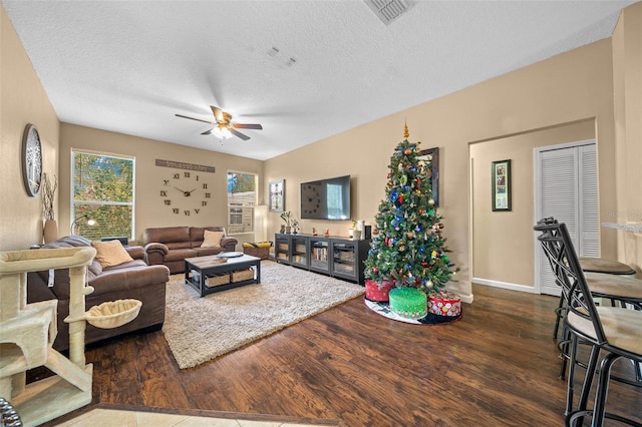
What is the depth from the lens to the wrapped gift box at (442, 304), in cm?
254.5
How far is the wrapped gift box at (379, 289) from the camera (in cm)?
300.0
